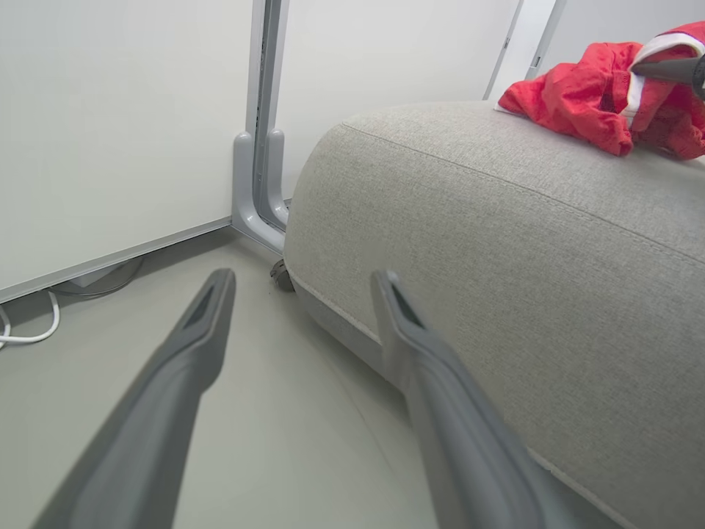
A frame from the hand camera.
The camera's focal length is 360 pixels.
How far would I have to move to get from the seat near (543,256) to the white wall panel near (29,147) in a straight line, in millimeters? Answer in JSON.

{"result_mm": 546}

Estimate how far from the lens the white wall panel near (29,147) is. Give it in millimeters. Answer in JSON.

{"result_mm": 367}

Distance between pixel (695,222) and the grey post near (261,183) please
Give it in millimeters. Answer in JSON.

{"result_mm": 627}

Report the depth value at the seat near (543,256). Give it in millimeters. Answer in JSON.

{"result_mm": 297}

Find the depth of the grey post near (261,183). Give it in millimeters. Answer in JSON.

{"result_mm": 707}

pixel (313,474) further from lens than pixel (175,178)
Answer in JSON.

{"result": false}

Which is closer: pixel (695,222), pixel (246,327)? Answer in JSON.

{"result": "pixel (695,222)"}

